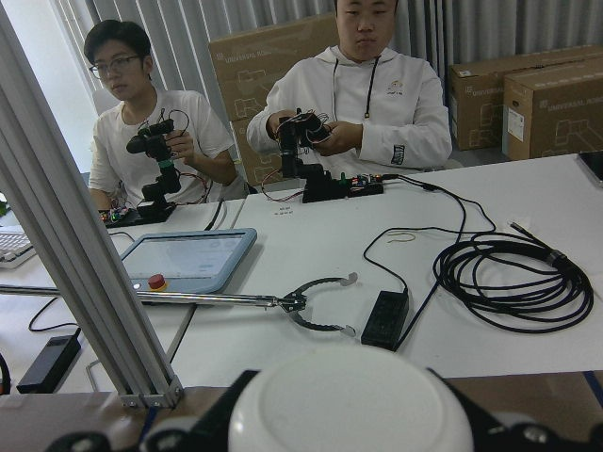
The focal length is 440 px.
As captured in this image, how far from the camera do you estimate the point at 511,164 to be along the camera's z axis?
3.408 ft

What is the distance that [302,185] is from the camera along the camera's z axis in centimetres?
116.4

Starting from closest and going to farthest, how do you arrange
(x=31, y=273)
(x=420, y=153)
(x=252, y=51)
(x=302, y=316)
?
1. (x=302, y=316)
2. (x=31, y=273)
3. (x=420, y=153)
4. (x=252, y=51)

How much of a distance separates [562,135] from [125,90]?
7.238 feet

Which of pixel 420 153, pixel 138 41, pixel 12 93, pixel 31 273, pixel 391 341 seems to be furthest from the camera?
pixel 138 41

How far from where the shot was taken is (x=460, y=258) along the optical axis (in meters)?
0.76

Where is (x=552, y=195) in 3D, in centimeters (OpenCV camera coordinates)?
(50.6, -6.2, 88.9)

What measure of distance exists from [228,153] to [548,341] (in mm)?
1192

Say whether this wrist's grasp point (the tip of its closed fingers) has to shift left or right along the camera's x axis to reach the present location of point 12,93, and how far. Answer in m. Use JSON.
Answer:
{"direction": "left", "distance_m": 0.232}

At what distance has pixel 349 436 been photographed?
101mm

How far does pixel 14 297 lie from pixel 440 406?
106.6 centimetres

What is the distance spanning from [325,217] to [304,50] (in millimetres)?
1972

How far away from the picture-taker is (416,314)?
67.1cm

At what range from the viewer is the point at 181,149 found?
4.138 feet

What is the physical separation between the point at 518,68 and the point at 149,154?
2.42 metres

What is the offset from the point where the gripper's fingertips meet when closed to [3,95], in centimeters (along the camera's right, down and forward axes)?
(-24.0, -15.7, 17.1)

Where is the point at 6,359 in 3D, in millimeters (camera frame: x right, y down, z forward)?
(-521, 234, 762)

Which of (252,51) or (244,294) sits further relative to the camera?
(252,51)

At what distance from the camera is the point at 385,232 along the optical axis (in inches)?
35.13

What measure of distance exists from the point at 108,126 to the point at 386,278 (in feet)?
3.76

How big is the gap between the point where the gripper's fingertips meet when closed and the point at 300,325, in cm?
55.3

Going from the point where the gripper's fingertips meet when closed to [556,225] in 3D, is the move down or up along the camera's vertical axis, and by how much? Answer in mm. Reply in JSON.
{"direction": "up", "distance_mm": 59}

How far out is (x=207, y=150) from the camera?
4.923 feet

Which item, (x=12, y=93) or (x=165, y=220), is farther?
(x=165, y=220)

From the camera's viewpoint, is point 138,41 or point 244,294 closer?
point 244,294

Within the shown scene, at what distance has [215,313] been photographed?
30.24 inches

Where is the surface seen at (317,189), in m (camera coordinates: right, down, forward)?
(0.033, -0.089, 1.077)
